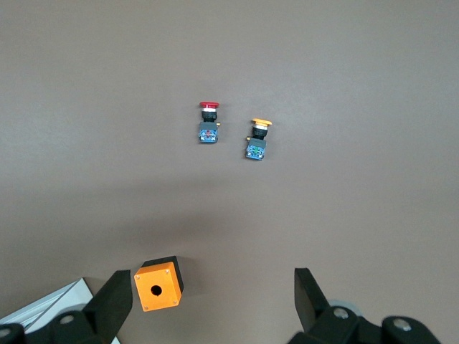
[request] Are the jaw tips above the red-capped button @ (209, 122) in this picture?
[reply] No.
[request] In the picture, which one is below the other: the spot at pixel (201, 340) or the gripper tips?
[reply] The spot at pixel (201, 340) appears below the gripper tips in the picture.
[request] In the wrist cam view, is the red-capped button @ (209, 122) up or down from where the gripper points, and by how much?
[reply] About 11.4 cm up.
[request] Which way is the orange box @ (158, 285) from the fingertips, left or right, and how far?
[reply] For the orange box @ (158, 285): 12.6 cm left.
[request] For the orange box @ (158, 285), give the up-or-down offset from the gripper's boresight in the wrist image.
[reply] Around 19.9 cm down, I think.
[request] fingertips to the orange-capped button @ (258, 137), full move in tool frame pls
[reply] Move the gripper 6.8 cm right, 8.4 cm up and 38.9 cm forward.
